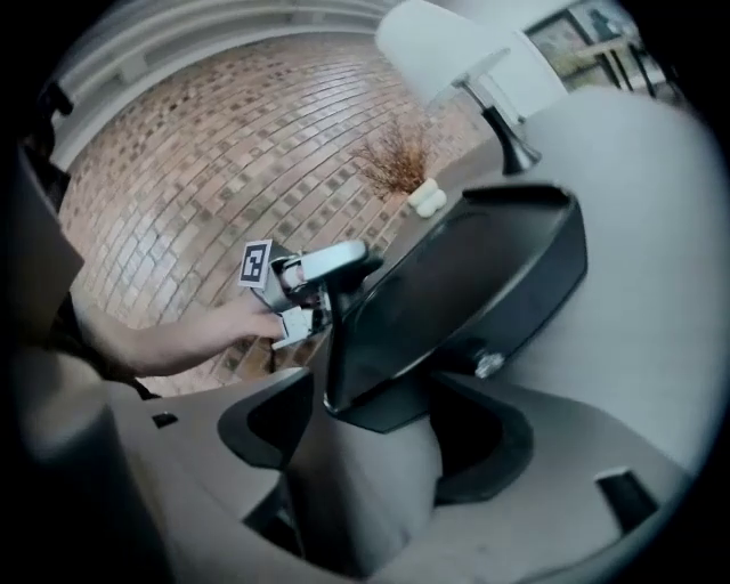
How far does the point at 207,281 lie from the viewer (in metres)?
0.42

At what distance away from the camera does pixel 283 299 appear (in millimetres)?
193

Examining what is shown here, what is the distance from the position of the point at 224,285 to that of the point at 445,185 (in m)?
0.81

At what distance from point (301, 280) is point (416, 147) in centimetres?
40.3

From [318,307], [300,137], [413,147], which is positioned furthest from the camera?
[300,137]

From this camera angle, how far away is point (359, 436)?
0.17m

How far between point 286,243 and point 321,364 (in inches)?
15.69

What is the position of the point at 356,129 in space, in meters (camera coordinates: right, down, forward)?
(-0.049, -0.771, 0.655)

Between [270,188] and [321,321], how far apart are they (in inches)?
21.80

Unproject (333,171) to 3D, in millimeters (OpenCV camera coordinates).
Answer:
(-132, -470, 606)

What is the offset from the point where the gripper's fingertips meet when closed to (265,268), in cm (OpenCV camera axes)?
(-11.9, -7.8, 8.9)

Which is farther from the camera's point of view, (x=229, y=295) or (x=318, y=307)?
(x=229, y=295)

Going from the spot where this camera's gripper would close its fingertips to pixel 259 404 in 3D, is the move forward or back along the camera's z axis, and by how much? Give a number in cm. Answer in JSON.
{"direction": "back", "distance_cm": 5.9}

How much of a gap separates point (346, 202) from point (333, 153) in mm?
239

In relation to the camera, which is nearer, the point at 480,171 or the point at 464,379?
the point at 464,379

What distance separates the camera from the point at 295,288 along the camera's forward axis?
8.10 inches

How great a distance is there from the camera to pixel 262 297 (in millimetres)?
199

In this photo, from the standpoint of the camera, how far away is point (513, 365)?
0.355 ft

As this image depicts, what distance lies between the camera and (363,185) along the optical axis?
2.172 feet

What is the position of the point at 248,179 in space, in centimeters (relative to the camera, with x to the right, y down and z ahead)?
(-41.1, -38.0, 46.9)

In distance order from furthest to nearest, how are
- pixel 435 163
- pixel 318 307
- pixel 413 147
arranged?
pixel 435 163 → pixel 413 147 → pixel 318 307

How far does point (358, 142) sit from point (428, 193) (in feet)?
1.77

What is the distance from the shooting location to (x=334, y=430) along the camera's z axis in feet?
0.66

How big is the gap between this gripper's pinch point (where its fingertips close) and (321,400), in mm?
238

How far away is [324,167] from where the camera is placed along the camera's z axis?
0.59 m

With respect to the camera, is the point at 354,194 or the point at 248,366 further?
the point at 354,194

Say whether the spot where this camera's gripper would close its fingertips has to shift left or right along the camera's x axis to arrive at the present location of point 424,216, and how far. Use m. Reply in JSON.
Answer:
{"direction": "right", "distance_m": 0.172}
